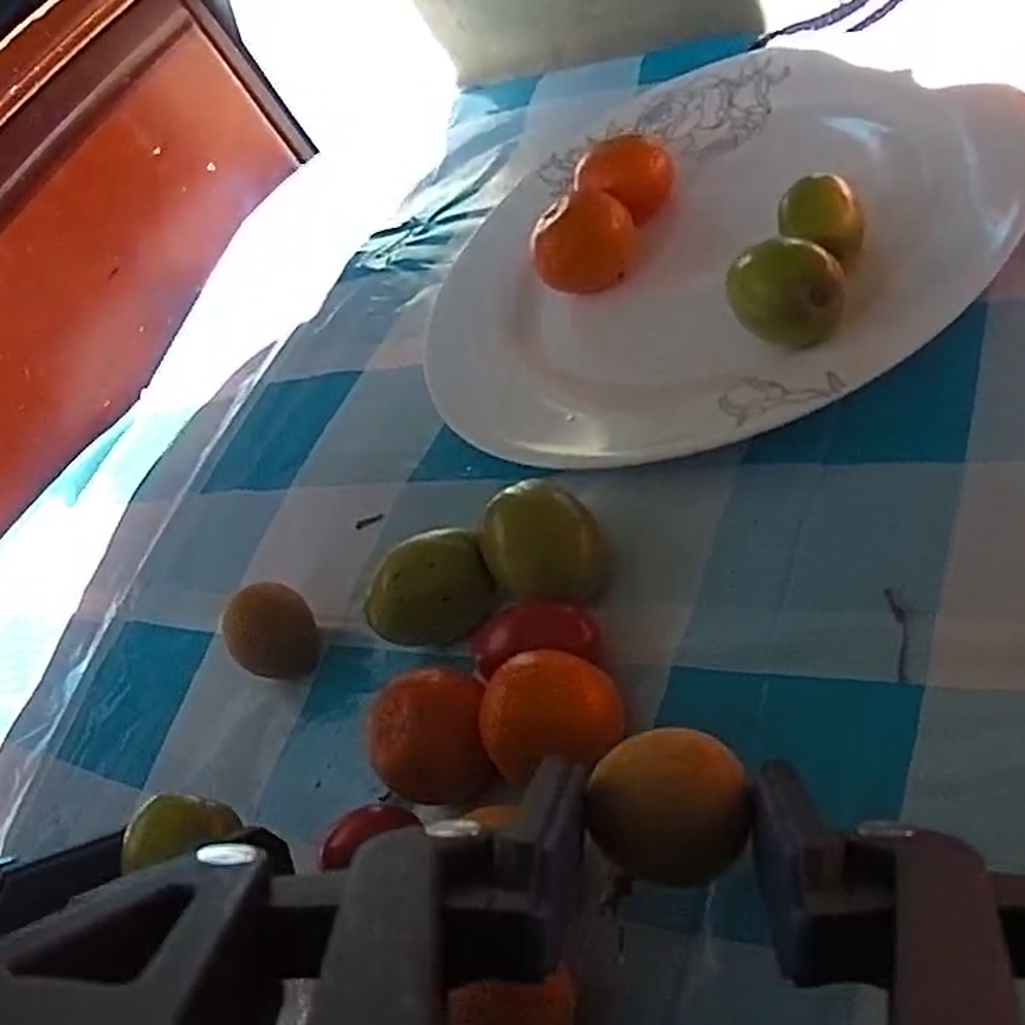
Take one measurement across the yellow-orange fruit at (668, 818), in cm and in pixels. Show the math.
True size ≈ 2.2 cm
Edge pixels: (668, 728), (668, 886)
Apparent size = 886 - 728 = 158 px
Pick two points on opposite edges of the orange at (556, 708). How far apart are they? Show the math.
True size ≈ 3.0 cm
Edge pixels: (479, 730), (618, 691)
Apparent size = √((618 - 479)² + (730 - 691)²) = 144 px
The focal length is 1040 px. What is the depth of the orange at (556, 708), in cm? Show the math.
Depth = focal length · true size / apparent size = 1040 · 3.0 / 144 = 21.7 cm
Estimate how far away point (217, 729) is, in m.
0.281
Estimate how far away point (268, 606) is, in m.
0.270
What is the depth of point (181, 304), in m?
0.486
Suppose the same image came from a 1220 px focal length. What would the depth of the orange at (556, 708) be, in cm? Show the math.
Depth = focal length · true size / apparent size = 1220 · 3.0 / 144 = 25.4 cm
